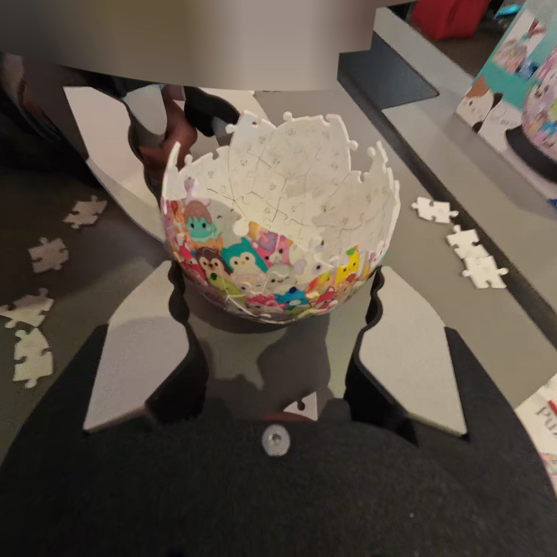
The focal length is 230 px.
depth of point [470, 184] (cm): 25
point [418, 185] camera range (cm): 25
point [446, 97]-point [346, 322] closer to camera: point [346, 322]
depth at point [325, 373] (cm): 17
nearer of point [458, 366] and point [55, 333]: point [458, 366]
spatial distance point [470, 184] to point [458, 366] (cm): 27
